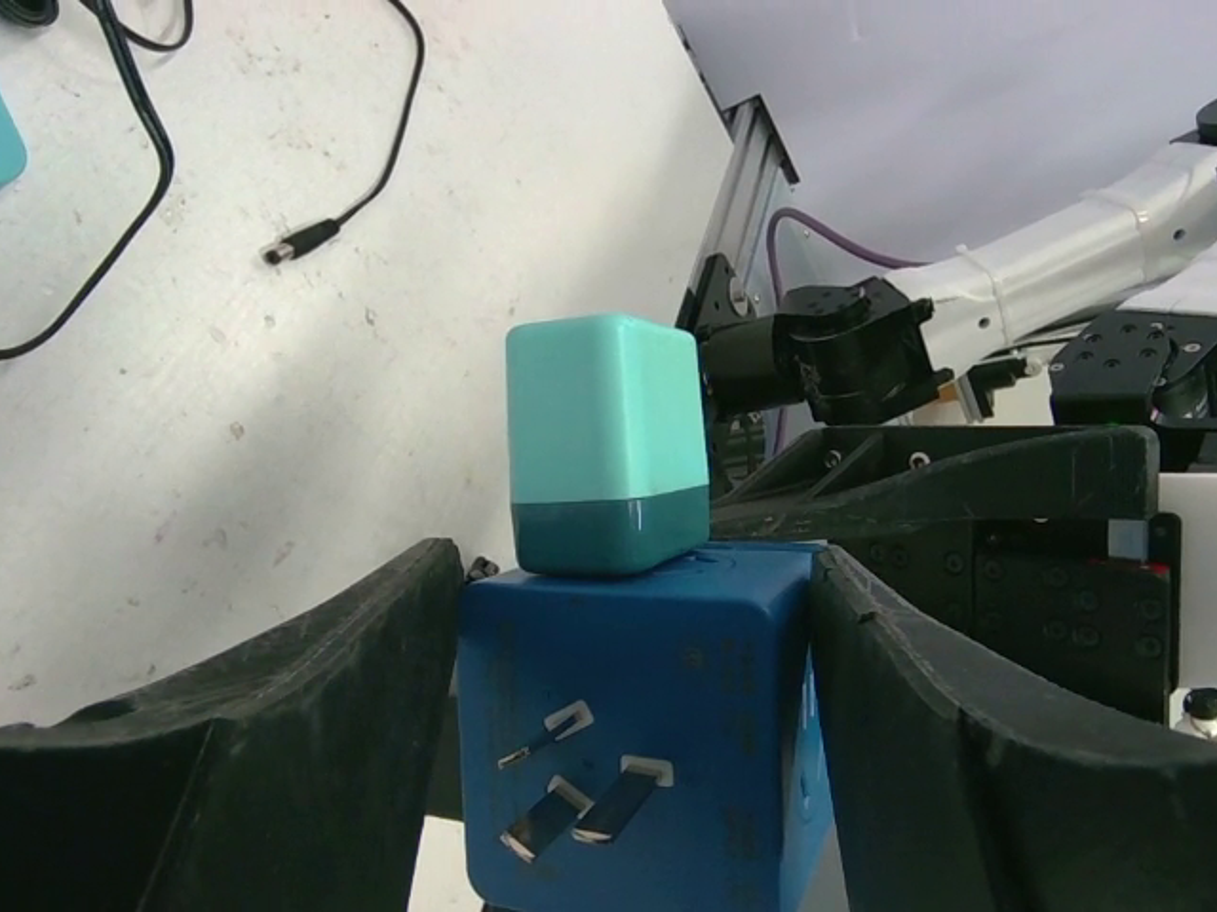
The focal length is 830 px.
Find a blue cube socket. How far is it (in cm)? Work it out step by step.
Position in the image: (603, 371)
Edges: (602, 316), (613, 574)
Size in pixels = √((613 - 602)² + (574 - 316)²) = 258 px
Physical size ≈ 4.5 cm
Depth = focal length × physical size / size in pixels = 830 × 4.5 / 258 = 14.5 cm
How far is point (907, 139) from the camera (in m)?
0.727
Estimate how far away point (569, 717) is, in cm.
13.0
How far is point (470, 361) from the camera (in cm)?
38.1
